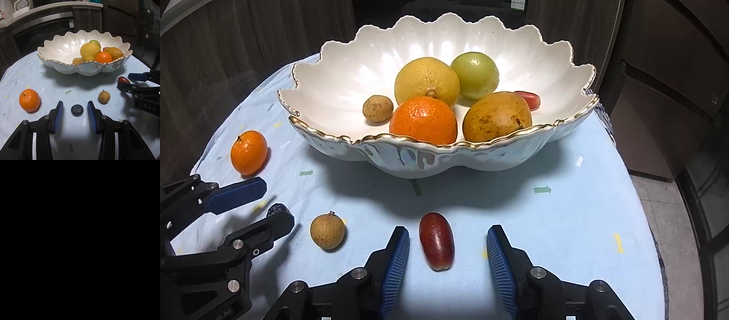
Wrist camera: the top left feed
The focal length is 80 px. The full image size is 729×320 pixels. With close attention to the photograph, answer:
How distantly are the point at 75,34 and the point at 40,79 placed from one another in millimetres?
256

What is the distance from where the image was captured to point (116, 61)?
11.9cm

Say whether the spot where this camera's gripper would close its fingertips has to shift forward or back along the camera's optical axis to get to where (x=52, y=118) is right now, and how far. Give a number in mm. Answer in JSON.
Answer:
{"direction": "back", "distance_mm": 56}

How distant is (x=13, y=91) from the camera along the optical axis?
0.520 feet

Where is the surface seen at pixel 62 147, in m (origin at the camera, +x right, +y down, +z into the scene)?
(-0.025, 0.104, 0.079)

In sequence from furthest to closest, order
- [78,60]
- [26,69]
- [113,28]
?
[113,28], [26,69], [78,60]

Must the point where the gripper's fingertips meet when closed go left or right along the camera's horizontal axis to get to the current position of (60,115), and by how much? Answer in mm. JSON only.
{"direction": "left", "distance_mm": 18}

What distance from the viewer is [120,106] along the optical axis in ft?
0.411

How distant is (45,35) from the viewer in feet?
1.831

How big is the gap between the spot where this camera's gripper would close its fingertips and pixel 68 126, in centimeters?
4.4

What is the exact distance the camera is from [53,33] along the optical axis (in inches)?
23.10

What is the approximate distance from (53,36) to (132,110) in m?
0.767

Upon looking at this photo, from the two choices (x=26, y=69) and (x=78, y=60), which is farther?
(x=26, y=69)

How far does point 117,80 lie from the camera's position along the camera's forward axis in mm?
171

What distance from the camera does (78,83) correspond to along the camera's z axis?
173mm

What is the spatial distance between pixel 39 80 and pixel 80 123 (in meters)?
0.153

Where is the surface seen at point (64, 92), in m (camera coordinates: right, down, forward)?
(-0.033, 0.027, 0.158)

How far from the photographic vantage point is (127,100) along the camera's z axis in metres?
0.131

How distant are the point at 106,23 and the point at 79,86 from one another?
0.823 metres

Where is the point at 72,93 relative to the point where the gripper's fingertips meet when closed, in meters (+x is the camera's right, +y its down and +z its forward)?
(-0.007, -0.012, 0.026)

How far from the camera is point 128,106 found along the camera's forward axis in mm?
121

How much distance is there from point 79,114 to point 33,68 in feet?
0.744

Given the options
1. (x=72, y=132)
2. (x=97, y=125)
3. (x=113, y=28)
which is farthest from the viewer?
(x=113, y=28)

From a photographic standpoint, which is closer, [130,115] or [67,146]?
[67,146]

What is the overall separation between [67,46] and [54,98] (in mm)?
232

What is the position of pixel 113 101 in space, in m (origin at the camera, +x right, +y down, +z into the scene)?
(0.067, 0.041, 0.134)

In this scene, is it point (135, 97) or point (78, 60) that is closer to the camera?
point (135, 97)
